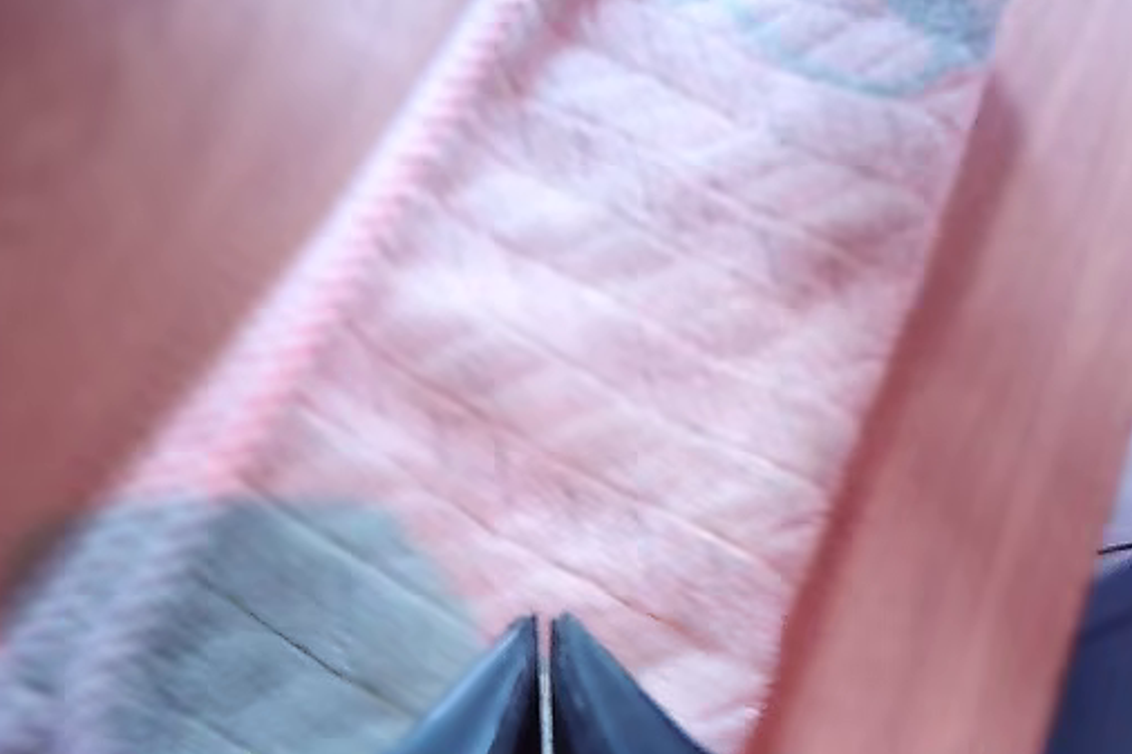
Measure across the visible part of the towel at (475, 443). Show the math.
Real span ~ 14.5 cm
Endpoints: (280, 287), (768, 676)
Span in pixels = sqrt((768 - 280)**2 + (676 - 287)**2) = 624 px
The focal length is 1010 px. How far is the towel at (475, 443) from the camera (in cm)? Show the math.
Depth = focal length * real span / span in pixels = 1010 * 14.5 / 624 = 23.5 cm
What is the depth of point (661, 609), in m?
0.22
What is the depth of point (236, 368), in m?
0.24
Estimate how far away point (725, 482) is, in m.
0.23
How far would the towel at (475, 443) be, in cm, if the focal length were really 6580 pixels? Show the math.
Depth = focal length * real span / span in pixels = 6580 * 14.5 / 624 = 152.9 cm
